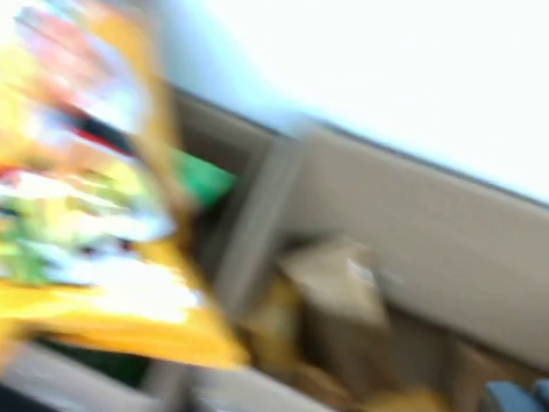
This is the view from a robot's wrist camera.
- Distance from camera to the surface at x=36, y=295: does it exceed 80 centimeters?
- Nope
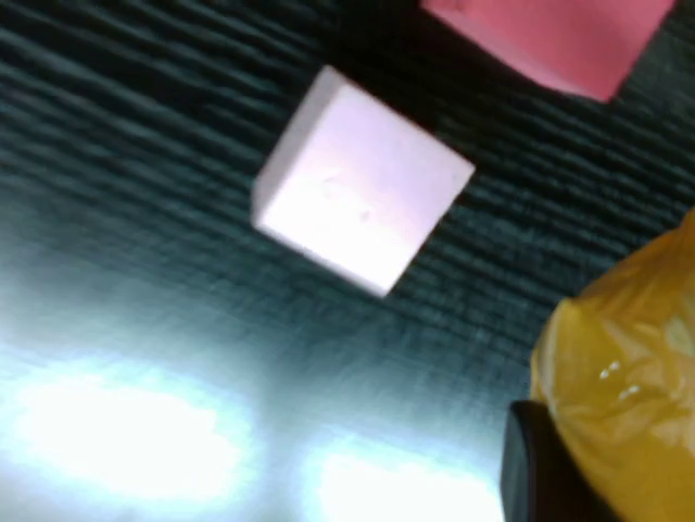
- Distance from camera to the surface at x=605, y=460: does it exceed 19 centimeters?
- Nope
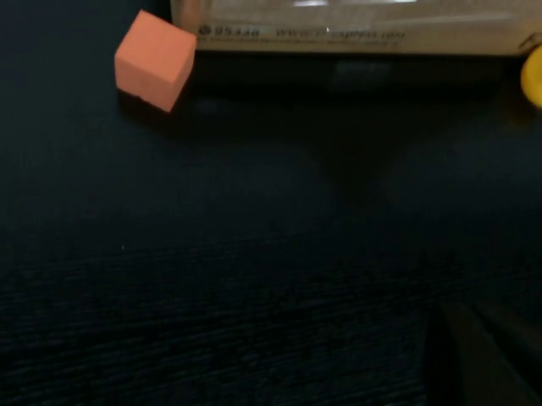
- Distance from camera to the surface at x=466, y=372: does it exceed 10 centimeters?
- Nope
